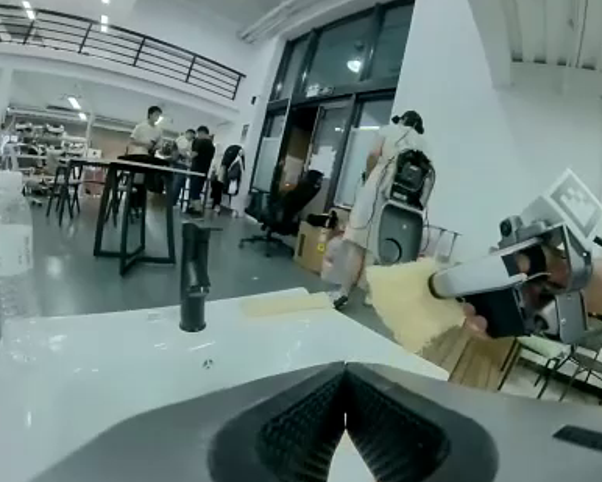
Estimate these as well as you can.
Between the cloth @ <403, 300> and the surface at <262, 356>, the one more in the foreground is the cloth @ <403, 300>.
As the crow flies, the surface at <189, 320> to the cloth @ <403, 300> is 338 mm.
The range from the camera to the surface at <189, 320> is 370 mm.
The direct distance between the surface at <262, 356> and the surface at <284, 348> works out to 42 mm.
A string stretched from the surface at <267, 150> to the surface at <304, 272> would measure 3589 mm.
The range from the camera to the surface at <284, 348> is 402 mm.
